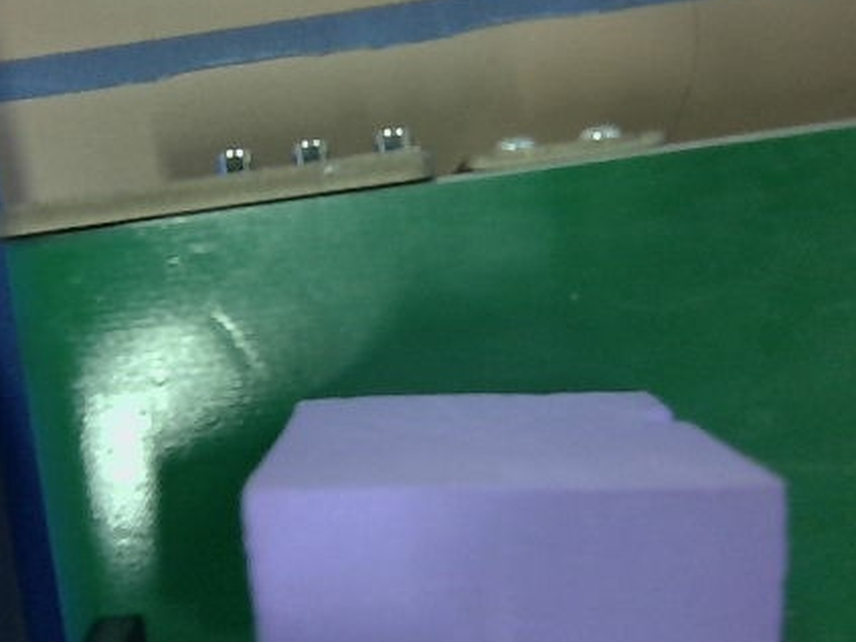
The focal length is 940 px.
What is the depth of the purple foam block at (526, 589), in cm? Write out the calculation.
Real size ≈ 6.9 cm
Opposite edges: (249, 589), (784, 589)
Size in pixels = 784 - 249 = 535 px
Distance = focal length × real size / size in pixels = 940 × 6.9 / 535 = 12.1 cm
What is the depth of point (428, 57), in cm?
23.0
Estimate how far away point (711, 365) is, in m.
0.165
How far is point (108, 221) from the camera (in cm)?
17.0
